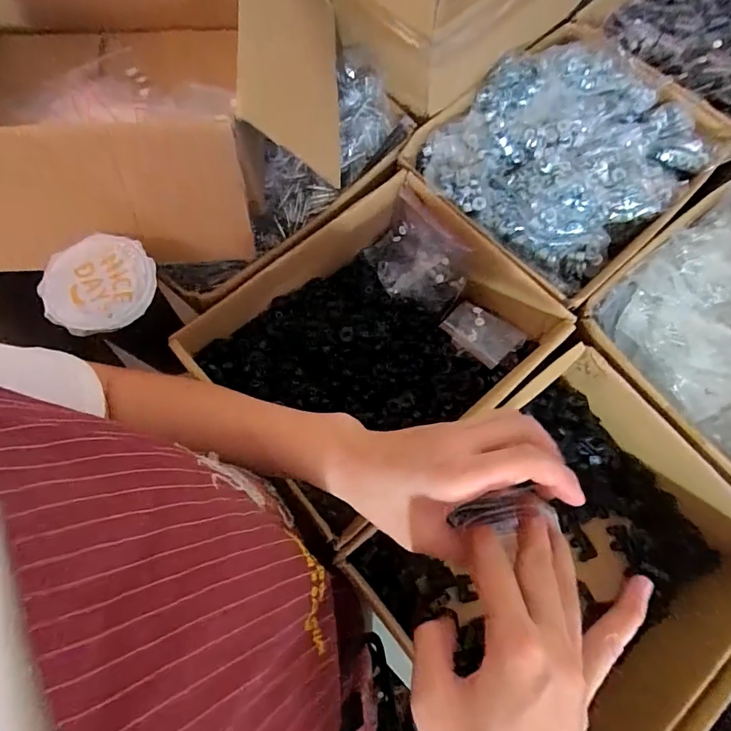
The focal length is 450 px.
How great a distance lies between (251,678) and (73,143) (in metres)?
0.378

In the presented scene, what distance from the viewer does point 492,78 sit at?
1.724 ft

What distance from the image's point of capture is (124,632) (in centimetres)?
18.4

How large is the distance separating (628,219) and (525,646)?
1.493 feet

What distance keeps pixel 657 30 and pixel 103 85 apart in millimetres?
728

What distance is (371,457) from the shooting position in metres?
0.310

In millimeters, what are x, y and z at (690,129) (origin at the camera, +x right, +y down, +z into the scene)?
(377, -274, 526)

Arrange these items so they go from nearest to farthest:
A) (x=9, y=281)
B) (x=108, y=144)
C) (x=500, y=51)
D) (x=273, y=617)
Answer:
(x=273, y=617)
(x=108, y=144)
(x=9, y=281)
(x=500, y=51)

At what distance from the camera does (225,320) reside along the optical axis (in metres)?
0.465

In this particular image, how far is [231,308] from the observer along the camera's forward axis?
46.1cm

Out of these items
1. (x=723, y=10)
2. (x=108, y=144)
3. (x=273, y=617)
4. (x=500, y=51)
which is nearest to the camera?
(x=273, y=617)

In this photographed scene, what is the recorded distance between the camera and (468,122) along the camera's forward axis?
0.531 meters

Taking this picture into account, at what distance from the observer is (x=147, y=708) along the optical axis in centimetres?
17.2

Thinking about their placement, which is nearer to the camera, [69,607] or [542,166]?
[69,607]

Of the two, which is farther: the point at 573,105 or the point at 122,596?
the point at 573,105

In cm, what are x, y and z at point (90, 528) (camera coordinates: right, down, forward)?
(-11.8, 7.0, 19.5)

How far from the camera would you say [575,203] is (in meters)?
0.487

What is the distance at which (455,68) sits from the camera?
19.99 inches

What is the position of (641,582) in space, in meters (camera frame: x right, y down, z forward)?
(0.164, 0.129, 0.270)

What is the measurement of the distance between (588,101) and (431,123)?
0.603ft

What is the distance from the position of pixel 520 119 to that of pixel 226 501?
507 mm

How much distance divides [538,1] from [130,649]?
677mm

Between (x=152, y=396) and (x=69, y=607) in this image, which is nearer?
(x=69, y=607)
